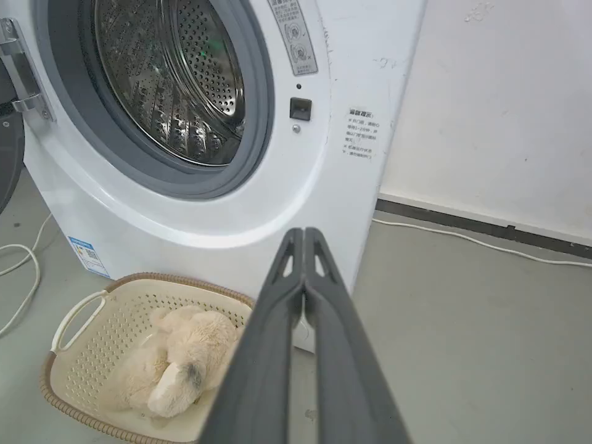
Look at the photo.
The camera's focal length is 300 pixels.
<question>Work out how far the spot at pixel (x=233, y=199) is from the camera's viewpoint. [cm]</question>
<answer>The spot at pixel (x=233, y=199) appears at a camera distance of 42.8 centimeters.</answer>
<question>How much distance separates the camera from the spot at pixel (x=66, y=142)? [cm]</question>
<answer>Measured from the camera, the spot at pixel (x=66, y=142) is 47.8 centimeters away.</answer>
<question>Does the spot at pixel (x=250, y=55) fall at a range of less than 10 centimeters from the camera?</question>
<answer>nope</answer>
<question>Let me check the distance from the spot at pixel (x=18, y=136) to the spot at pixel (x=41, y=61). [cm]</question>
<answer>The Euclidean distance from the spot at pixel (x=18, y=136) to the spot at pixel (x=41, y=61) measures 11.5 centimeters.</answer>
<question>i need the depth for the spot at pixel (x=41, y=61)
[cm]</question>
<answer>The distance from the camera to the spot at pixel (x=41, y=61) comes out to 39.7 centimeters.</answer>
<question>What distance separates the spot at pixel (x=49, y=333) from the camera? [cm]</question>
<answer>Relative to the camera, the spot at pixel (x=49, y=333) sits at a depth of 61.5 centimeters.</answer>
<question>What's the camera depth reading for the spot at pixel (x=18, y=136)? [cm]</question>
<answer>Seen from the camera, the spot at pixel (x=18, y=136) lies at a depth of 42.6 centimeters.</answer>
